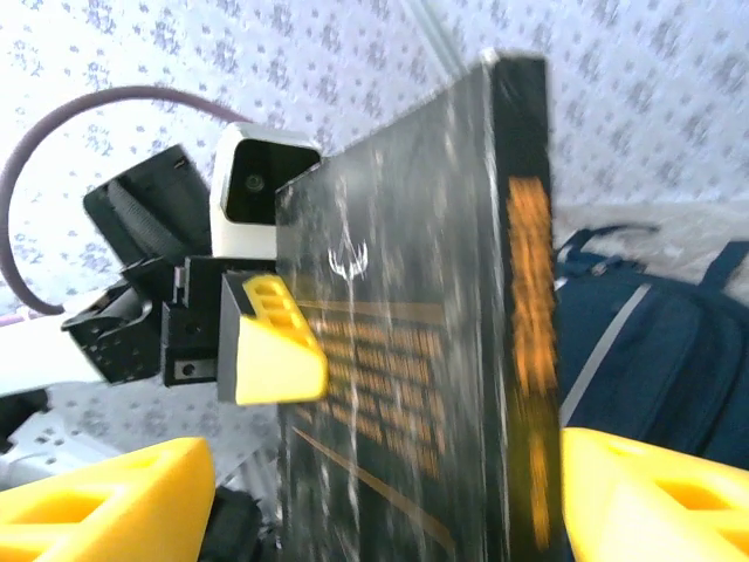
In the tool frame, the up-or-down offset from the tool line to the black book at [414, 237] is 0.037 m up.
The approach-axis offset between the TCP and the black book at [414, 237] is 0.027 m.
